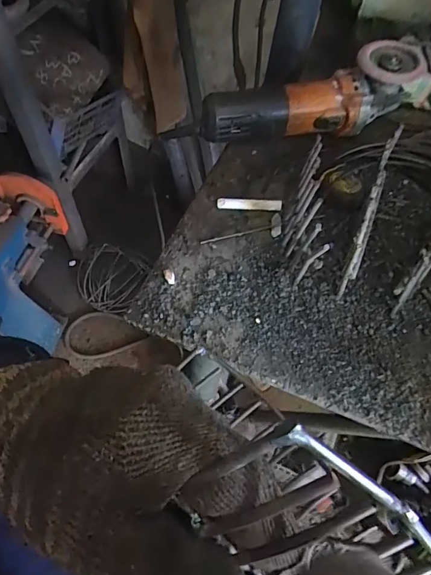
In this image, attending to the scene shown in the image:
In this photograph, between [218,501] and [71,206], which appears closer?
[218,501]

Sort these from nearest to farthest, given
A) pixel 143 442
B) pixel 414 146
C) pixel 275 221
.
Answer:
pixel 143 442 < pixel 275 221 < pixel 414 146

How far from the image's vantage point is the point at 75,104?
1.28 meters

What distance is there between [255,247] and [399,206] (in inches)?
7.76

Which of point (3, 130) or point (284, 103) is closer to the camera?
point (284, 103)

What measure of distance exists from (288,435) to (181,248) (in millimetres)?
368

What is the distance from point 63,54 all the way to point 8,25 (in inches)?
14.50

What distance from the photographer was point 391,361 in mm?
438

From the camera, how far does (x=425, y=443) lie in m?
0.40

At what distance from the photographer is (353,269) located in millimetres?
433

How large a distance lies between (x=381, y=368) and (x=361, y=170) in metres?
0.26

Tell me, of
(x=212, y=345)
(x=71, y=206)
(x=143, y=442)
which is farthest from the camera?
(x=71, y=206)

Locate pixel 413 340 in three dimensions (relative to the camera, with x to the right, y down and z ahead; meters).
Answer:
(0.207, 0.056, 0.455)

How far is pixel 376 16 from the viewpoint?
2.418 feet

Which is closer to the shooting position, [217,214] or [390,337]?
[390,337]

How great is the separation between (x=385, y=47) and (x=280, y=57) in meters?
0.13

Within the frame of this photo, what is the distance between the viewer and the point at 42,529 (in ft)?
0.53

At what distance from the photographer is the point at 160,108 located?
1.28 m

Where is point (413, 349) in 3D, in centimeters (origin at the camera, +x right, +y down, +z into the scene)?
(20.4, 6.5, 44.9)

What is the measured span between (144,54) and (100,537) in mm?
1151

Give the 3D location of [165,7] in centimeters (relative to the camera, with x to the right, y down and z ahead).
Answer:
(-10.9, -60.0, 93.9)

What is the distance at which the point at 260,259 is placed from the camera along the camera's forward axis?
495 millimetres

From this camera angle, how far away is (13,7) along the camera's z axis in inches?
36.59
